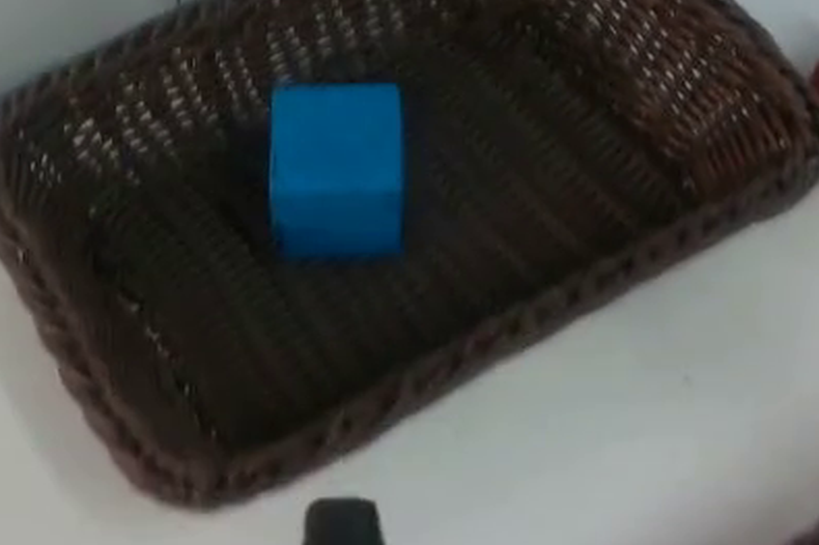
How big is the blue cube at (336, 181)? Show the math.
Real size: about 6.8 cm
Edge pixels: (336, 85), (336, 257)
Size in pixels = 257 - 85 = 172 px
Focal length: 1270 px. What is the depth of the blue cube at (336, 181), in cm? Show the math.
Depth = focal length * real size / size in pixels = 1270 * 6.8 / 172 = 50.2 cm
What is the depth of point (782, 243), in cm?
52.3
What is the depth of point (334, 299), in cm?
50.1
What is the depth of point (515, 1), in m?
0.56
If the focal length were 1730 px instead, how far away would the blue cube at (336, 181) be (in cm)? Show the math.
Depth = focal length * real size / size in pixels = 1730 * 6.8 / 172 = 68.4 cm
